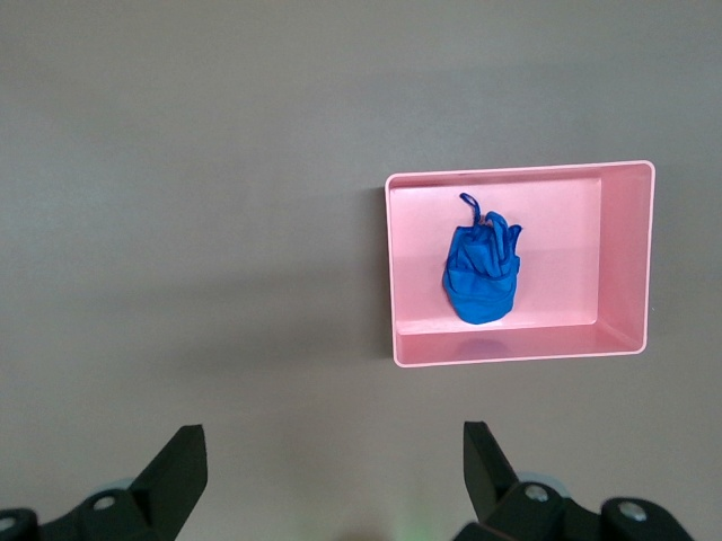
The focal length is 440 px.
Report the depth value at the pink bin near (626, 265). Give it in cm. Roughly 56.9 cm
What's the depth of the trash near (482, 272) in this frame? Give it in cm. Roughly 60.5 cm
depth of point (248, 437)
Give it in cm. Roughly 68.2 cm
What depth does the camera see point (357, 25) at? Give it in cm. Roughly 57.9 cm
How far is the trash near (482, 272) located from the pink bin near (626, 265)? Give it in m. Roughly 0.185 m
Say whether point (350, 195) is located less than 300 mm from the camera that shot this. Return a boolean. False
